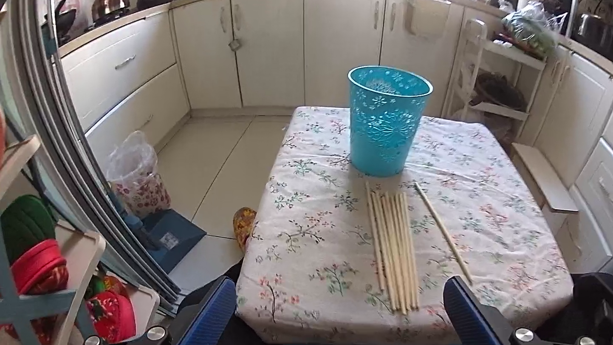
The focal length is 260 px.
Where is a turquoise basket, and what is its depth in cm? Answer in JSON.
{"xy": [384, 120], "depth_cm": 35.6}
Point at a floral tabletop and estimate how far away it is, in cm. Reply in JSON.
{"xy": [488, 226], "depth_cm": 37.4}
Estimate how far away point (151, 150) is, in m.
0.77
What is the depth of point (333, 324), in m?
0.27
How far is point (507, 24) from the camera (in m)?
0.75
